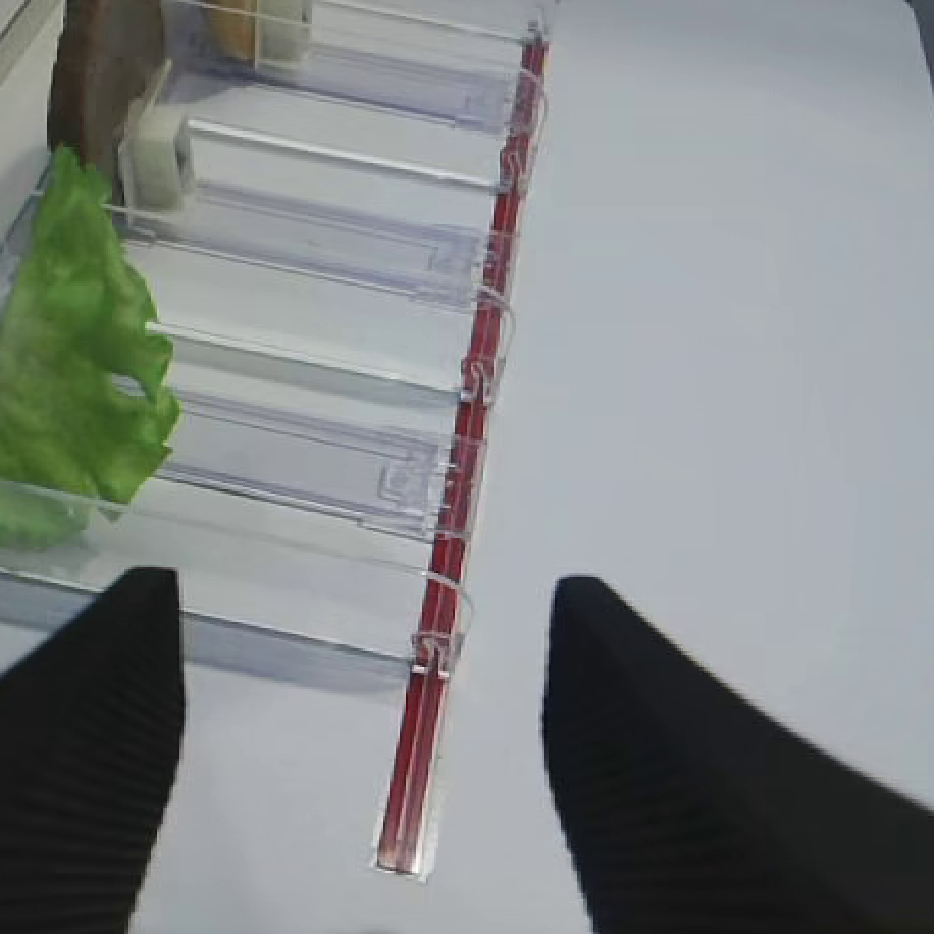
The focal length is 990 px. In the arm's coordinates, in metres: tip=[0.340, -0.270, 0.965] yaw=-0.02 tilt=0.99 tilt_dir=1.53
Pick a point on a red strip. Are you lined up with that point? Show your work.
Red strip: pixel (425, 698)
Spot straight below the gripper: (345, 886)
Offset right in the image ≈ 0.022 m
Offset up in the image ≈ 0.051 m
Image right, in the arm's axes = (cos(yaw), sin(yaw)) = (cos(-0.02), sin(-0.02)) = (1.000, -0.020)
Image up, in the arm's axes = (-sin(yaw), cos(yaw)) = (0.020, 1.000)
Move = offset right · image right + offset up · image up = 0.022 · (1.000, -0.020) + 0.051 · (0.020, 1.000) = (0.023, 0.051) m
New position = tip + move = (0.340, -0.270) + (0.023, 0.051) = (0.363, -0.219) m
Distance to move = √(0.023² + 0.051²) = 0.056 m
Lined up (within 0.02 m)? 0.056 ≥ 0.02, so no
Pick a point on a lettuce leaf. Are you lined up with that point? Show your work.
Lettuce leaf: pixel (68, 406)
Spot straight below the gripper: (345, 886)
Offset right in the image ≈ -0.082 m
Offset up in the image ≈ 0.114 m
Image right, in the arm's axes = (cos(yaw), sin(yaw)) = (cos(-0.02), sin(-0.02)) = (1.000, -0.020)
Image up, in the arm's axes = (-sin(yaw), cos(yaw)) = (0.020, 1.000)
Move = offset right · image right + offset up · image up = -0.082 · (1.000, -0.020) + 0.114 · (0.020, 1.000) = (-0.080, 0.116) m
New position = tip + move = (0.340, -0.270) + (-0.080, 0.116) = (0.260, -0.154) m
Distance to move = √((-0.080)² + 0.116²) = 0.141 m
Lined up (within 0.02 m)? 0.141 ≥ 0.02, so no
